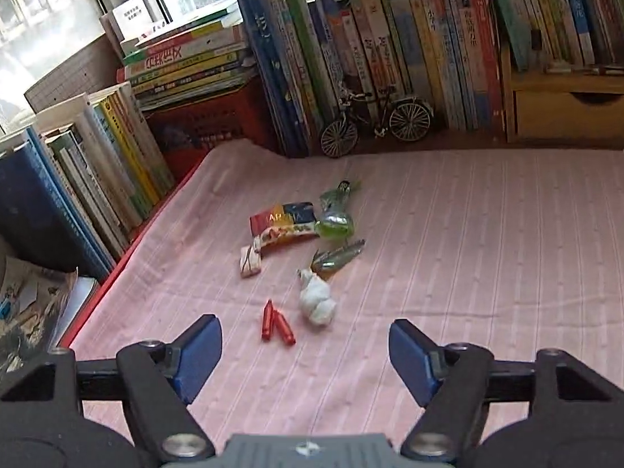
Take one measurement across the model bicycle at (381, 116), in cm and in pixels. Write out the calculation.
True size ≈ 16.1 cm
Endpoints: (323, 129), (430, 106)
Size in pixels = sqrt((430 - 323)^2 + (129 - 106)^2) = 109 px
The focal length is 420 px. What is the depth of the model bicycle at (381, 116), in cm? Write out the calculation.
Distance = focal length * true size / size in pixels = 420 * 16.1 / 109 = 62.0 cm
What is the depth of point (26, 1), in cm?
61.4
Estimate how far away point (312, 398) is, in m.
0.357
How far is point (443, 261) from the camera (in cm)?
42.5
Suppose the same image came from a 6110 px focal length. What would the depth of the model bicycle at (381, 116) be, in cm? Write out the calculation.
Distance = focal length * true size / size in pixels = 6110 * 16.1 / 109 = 902.5 cm
